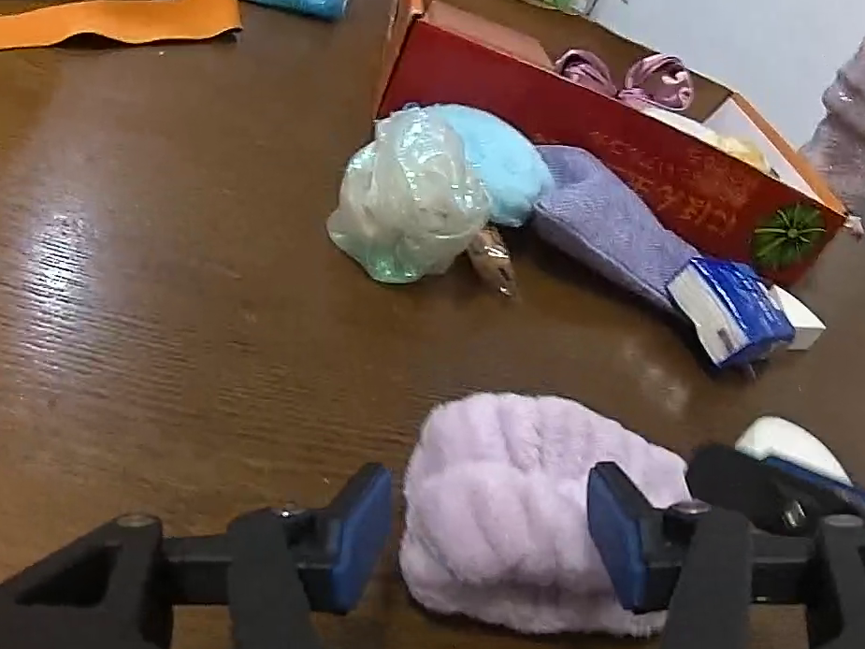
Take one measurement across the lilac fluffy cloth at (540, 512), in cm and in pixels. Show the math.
Real size ~ 6.3 cm
Edges: (514, 631), (567, 398)
Size in the image = sqrt((567 - 514)**2 + (631 - 398)**2) = 239 px
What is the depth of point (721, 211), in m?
0.428
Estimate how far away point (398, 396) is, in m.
0.233
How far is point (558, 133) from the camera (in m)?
0.383
